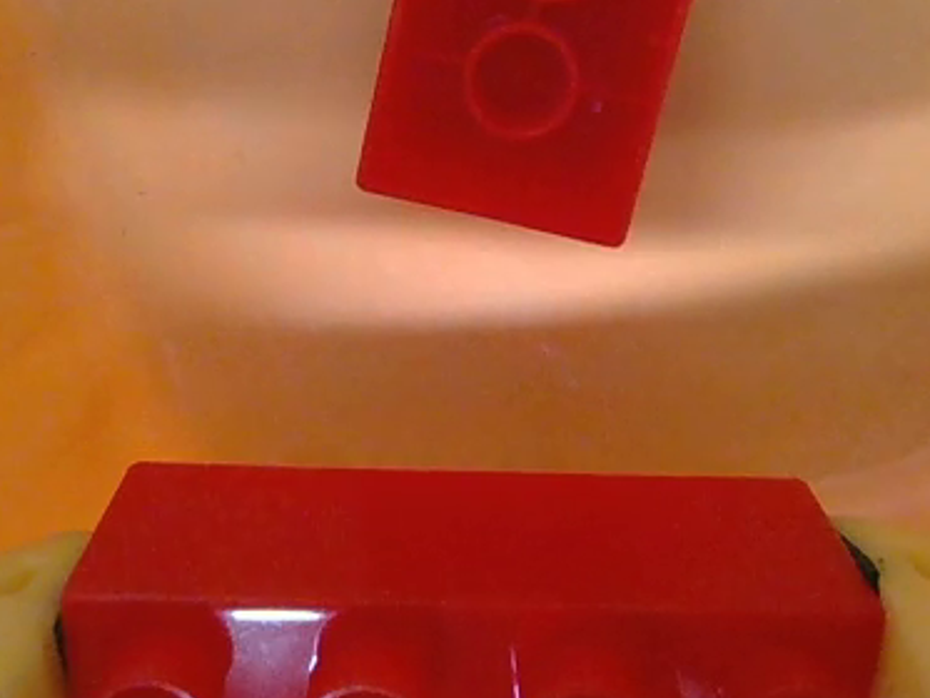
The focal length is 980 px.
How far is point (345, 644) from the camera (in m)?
0.070
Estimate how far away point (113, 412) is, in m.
0.135
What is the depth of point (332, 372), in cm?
14.2
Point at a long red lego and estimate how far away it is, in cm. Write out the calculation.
Location: (467, 574)
Edges: (63, 636), (881, 636)
Apparent size = 881 - 63 = 818 px
Actual size: about 6.0 cm
Depth = focal length * actual size / apparent size = 980 * 6.0 / 818 = 7.2 cm
